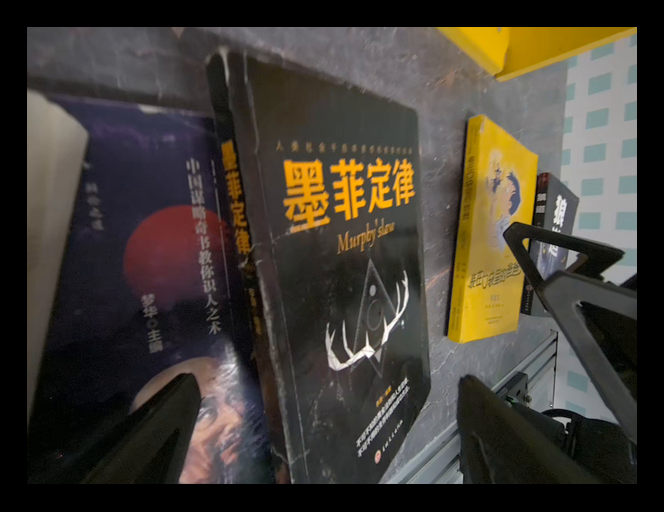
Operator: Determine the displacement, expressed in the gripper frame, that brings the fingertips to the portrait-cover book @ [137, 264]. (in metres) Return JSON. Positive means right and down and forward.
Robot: {"right_m": -0.07, "down_m": -0.04, "forward_m": 0.02}
